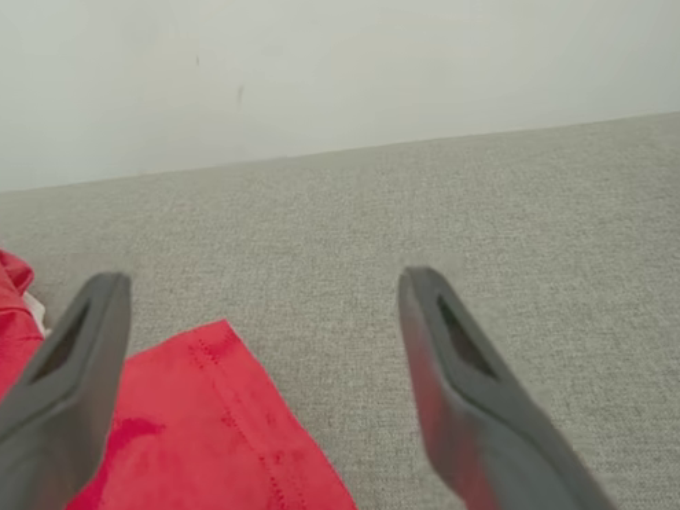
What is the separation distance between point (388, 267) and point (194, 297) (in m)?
0.090

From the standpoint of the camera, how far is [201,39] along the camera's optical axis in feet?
1.946

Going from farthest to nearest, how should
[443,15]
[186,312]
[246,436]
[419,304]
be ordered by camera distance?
1. [443,15]
2. [186,312]
3. [246,436]
4. [419,304]

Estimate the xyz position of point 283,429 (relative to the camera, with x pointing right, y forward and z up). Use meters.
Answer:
(-0.018, 0.210, -0.054)

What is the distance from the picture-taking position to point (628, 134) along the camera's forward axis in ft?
1.330

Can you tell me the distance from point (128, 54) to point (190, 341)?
437 millimetres

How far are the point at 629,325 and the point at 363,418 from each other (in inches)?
4.26

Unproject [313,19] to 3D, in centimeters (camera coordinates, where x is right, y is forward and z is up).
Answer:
(-2.4, 58.0, 20.5)

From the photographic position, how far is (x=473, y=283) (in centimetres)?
29.4

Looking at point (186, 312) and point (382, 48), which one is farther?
point (382, 48)

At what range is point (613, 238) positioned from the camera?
1.030 ft

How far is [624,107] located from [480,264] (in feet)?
1.250

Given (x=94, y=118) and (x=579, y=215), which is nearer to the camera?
(x=579, y=215)

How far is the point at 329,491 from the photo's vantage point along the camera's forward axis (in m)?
0.193

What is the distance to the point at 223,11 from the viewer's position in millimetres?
578

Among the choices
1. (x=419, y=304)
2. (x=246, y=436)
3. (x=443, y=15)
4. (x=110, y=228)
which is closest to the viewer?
(x=419, y=304)

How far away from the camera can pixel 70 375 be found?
3.22 inches

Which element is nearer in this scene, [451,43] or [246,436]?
[246,436]

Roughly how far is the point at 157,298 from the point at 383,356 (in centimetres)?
11.5

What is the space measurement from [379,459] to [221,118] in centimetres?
47.1

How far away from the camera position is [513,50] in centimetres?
58.7

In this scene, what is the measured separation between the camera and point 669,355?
250mm

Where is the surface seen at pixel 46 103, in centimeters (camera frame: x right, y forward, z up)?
(-28.9, 63.2, 14.8)
